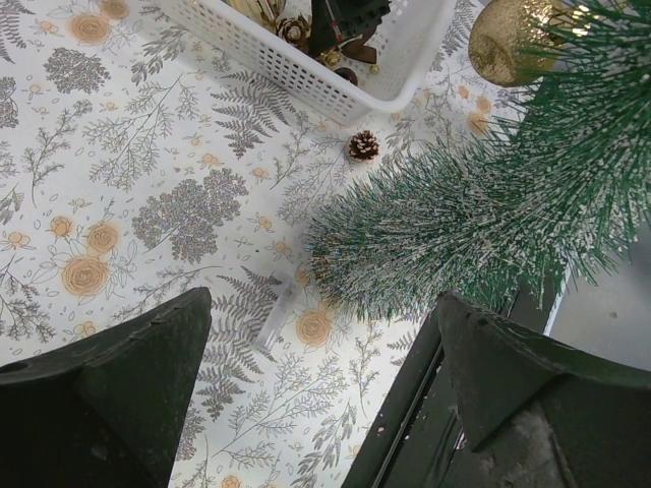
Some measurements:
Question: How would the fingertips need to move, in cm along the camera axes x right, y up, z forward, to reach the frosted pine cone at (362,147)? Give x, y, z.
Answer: (4.6, 14.3, 34.4)

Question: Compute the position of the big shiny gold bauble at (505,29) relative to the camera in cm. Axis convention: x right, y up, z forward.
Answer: (7.0, 8.5, 15.3)

